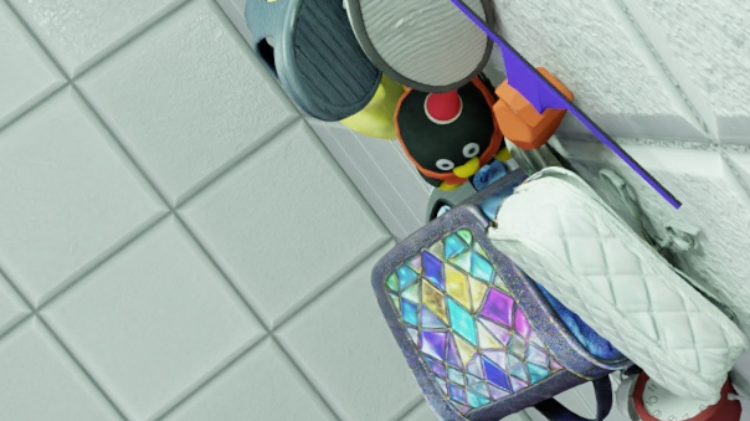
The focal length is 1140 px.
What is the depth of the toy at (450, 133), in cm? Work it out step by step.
Opposite edges: (437, 92), (456, 188)
True size across the line of sight: about 8.5 cm
Apparent size = sqrt((456 - 437)^2 + (188 - 92)^2) = 98 px
Distance from the camera = focal length * true size / apparent size = 1140 * 8.5 / 98 = 98.9 cm
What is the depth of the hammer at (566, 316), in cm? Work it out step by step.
Opposite edges: (431, 197), (622, 355)
True size across the line of sight: about 23.4 cm
Apparent size = sqrt((622 - 431)^2 + (355 - 197)^2) = 248 px
Distance from the camera = focal length * true size / apparent size = 1140 * 23.4 / 248 = 107.6 cm
